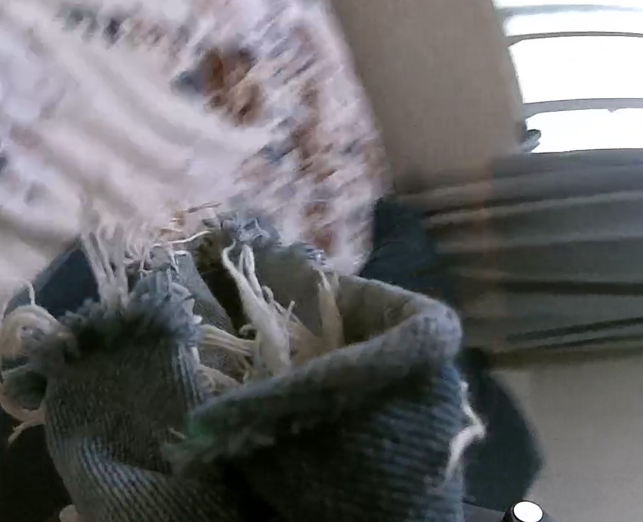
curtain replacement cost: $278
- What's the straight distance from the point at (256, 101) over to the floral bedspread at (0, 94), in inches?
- ~16.2in.
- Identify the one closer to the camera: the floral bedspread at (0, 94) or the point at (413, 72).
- The floral bedspread at (0, 94).
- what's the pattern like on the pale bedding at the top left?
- blotchy, with brown and bluish-grey patches
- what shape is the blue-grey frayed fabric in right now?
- it's bunched into a loose, irregular heap with a folded-over edge and a hollow in the middle.
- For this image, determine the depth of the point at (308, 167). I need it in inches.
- ~27.8in.
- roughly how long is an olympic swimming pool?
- 50 metres
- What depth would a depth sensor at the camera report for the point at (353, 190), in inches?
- ~35.0in.
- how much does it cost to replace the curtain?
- replacing the curtain costs $278.
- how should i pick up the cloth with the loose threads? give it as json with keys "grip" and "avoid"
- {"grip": "pinch a thick fold of the cloth gently", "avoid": "pulling on the loose threads"}
